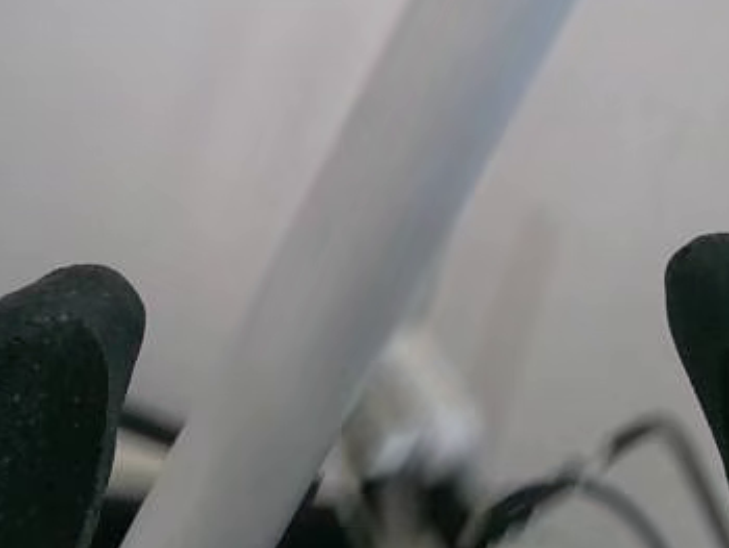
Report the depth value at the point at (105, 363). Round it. roughly 9 centimetres
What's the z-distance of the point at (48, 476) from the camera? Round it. roughly 8 centimetres
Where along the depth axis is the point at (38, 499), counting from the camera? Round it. roughly 7 centimetres
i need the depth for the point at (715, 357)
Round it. roughly 9 centimetres
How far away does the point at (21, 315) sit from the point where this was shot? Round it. roughly 8 centimetres
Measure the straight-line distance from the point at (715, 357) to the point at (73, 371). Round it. roughly 6 centimetres
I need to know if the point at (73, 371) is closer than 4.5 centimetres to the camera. no
